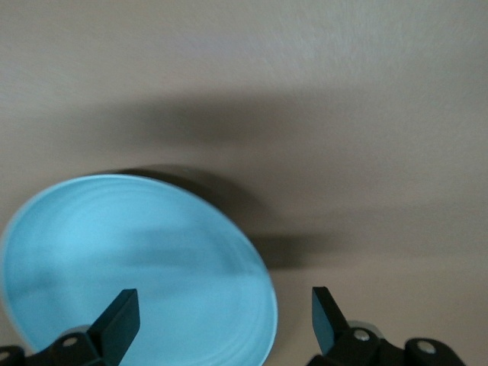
In the end effector's own frame, reaching the light blue plate @ (94, 236) takes a move of 10.2 cm to the left, 1.4 cm up and 5.9 cm forward.
